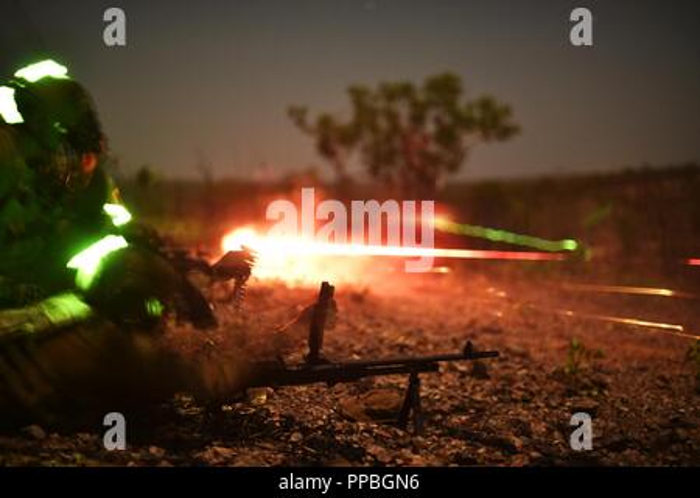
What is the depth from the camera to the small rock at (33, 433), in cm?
351.7
